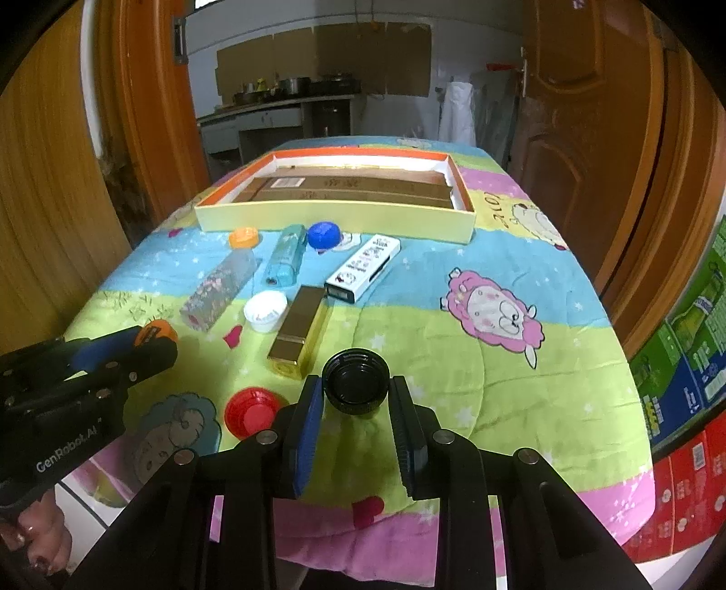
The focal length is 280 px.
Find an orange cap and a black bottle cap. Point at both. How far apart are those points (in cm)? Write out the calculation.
Orange cap: pixel (243, 236), depth: about 25.5 cm
Black bottle cap: pixel (356, 376), depth: about 12.7 cm
Offset across the image: about 15.3 cm
Depth offset = 25.5 - 12.7 = 12.8 cm
Total distance = sqrt(offset across the image^2 + depth offset^2) = sqrt(15.3^2 + 12.8^2) = 19.9 cm
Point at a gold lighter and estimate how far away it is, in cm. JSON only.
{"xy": [291, 351], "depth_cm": 14.9}
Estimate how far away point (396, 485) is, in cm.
11.1
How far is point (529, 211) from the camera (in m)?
0.316
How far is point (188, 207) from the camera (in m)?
0.348
